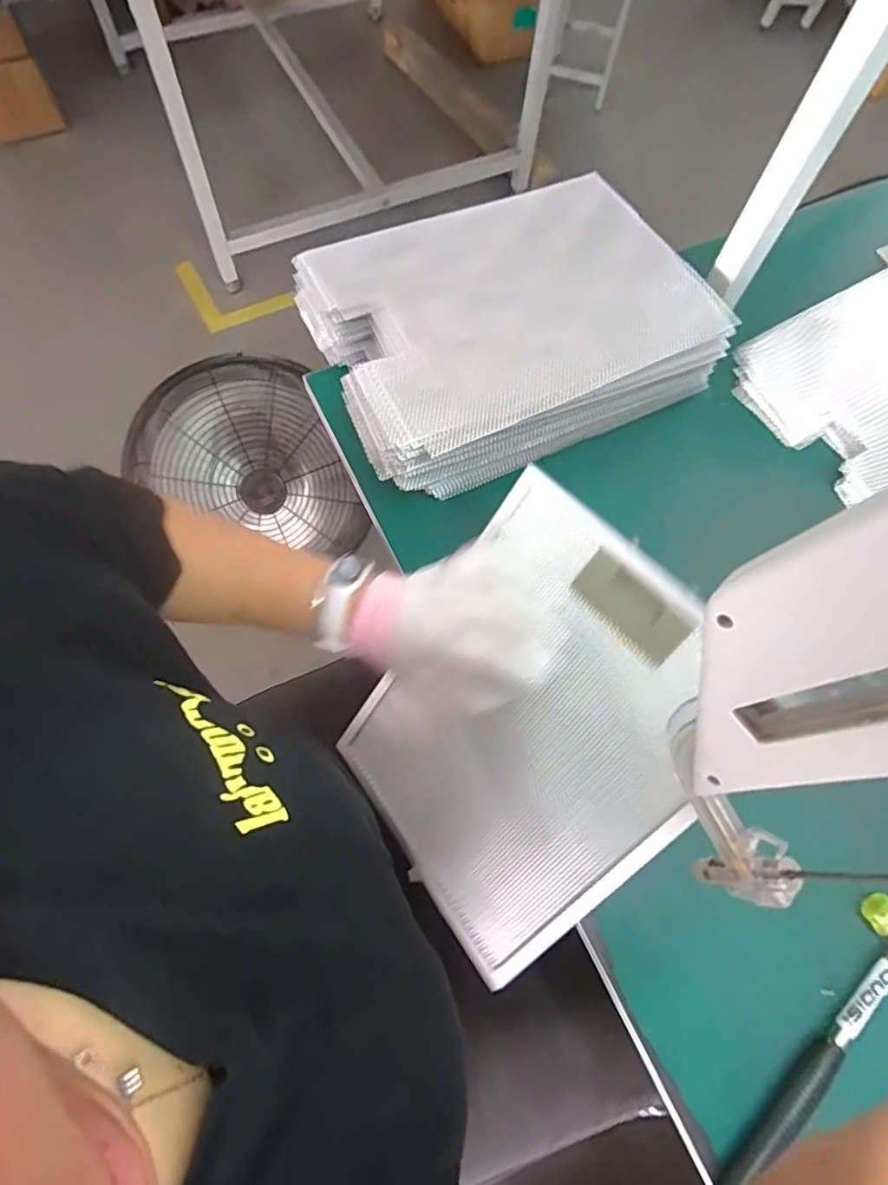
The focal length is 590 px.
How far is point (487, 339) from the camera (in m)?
0.545
